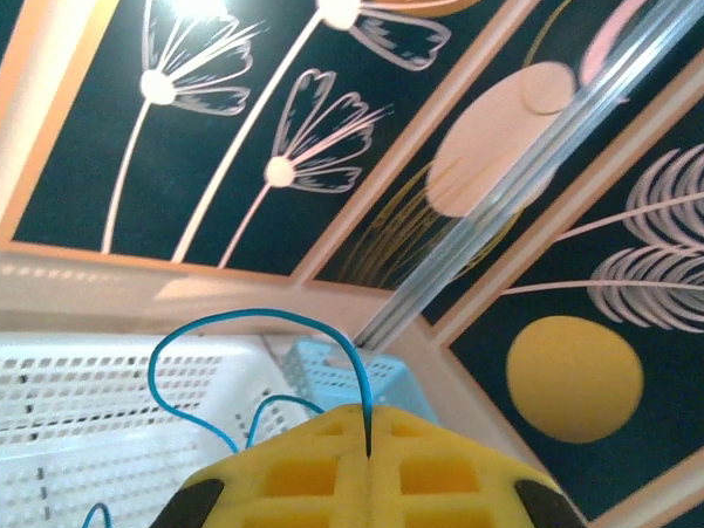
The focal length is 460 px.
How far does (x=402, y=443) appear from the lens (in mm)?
75

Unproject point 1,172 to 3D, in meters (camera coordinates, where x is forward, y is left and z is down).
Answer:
(0.326, 0.248, -0.065)

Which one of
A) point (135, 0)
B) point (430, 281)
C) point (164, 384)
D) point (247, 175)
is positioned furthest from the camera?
point (430, 281)

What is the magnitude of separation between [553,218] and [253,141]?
477mm

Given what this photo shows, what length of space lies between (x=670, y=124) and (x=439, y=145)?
32.1 centimetres

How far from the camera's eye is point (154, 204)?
0.413 m

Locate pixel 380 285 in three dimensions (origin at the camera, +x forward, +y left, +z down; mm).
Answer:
(755, -46, 34)

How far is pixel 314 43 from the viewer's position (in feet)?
1.261

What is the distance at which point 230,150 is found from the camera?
41.5cm

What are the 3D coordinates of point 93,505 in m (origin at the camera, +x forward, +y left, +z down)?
(0.363, 0.204, 0.190)

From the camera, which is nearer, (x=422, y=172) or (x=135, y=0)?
(x=135, y=0)

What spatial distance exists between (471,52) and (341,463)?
0.506 meters

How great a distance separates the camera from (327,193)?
20.76 inches

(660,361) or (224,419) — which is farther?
(660,361)

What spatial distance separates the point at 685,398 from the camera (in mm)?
569

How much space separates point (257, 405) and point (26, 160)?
281 millimetres

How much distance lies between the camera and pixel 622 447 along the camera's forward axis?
60.6 cm

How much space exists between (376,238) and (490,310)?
0.234m

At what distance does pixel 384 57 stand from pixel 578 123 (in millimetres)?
371

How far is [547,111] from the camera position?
64.8cm

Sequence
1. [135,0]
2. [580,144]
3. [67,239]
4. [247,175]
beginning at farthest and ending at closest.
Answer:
[580,144] > [247,175] > [67,239] > [135,0]

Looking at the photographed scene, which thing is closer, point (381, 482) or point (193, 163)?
point (381, 482)

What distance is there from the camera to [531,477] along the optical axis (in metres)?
0.065
